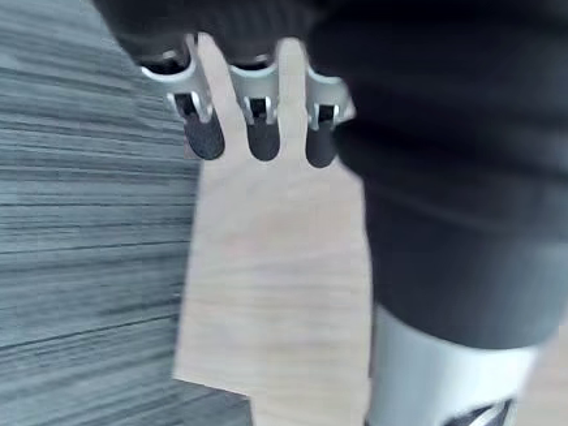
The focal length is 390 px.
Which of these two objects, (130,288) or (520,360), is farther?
(130,288)

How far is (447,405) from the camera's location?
0.196 feet

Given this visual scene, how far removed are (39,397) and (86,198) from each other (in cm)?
26.3

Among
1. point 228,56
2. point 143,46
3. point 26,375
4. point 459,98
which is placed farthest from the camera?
point 26,375

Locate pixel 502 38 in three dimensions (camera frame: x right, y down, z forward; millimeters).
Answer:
(23, -19, 41)

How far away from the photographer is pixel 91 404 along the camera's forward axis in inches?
20.98

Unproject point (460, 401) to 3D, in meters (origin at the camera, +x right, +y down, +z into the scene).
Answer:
(0.028, 0.030, 0.059)

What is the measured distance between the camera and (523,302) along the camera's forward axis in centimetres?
5.2

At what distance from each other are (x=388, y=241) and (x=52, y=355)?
58.4 centimetres

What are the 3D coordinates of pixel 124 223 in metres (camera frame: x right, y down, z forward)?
(-0.235, 0.016, 0.609)

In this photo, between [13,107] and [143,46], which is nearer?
[143,46]

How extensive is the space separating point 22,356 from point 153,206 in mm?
257

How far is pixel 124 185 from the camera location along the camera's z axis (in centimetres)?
62.1

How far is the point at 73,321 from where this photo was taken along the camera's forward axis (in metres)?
0.544

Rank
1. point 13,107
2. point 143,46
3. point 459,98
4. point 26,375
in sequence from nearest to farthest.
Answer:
point 459,98, point 143,46, point 26,375, point 13,107

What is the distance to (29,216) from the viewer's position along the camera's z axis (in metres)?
0.544

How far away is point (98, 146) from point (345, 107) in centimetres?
56.6

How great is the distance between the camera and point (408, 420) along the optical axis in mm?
64

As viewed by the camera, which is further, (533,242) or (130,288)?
(130,288)

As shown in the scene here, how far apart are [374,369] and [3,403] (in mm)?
574

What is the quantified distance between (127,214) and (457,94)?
2.047 ft

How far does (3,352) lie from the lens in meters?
0.495

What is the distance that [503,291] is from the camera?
0.052 meters
